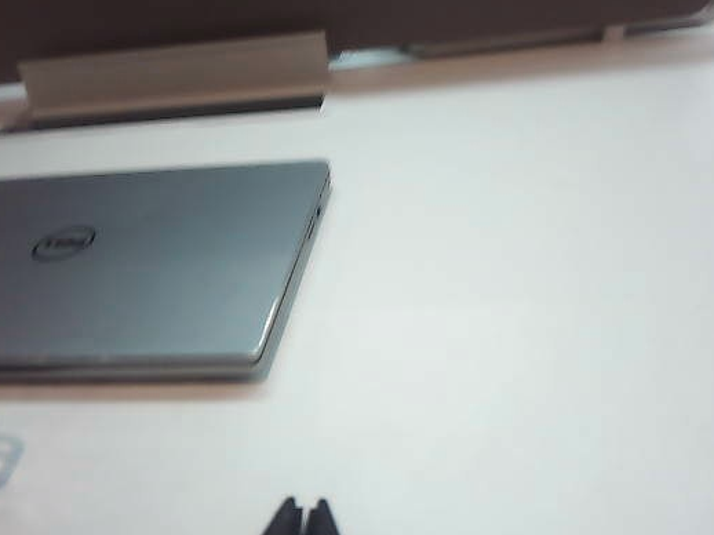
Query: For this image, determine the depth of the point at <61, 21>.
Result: 752 mm
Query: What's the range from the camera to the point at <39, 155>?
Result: 637 mm
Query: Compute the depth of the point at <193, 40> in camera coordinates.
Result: 750 mm
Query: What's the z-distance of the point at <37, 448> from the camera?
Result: 296 mm
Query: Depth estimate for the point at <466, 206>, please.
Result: 438 mm
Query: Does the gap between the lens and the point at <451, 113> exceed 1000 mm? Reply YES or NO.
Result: NO
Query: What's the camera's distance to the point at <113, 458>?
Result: 285 mm
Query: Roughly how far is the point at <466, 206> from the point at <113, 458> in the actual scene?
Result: 274 mm
